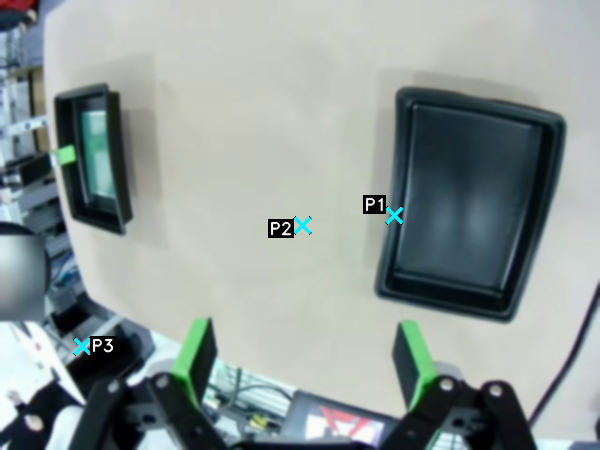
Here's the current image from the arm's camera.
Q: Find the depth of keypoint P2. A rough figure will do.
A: I'd estimate 348 millimeters.
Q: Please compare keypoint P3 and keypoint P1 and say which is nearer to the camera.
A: Keypoint P1.
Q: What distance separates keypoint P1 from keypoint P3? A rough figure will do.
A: Straight line: 1965 millimeters.
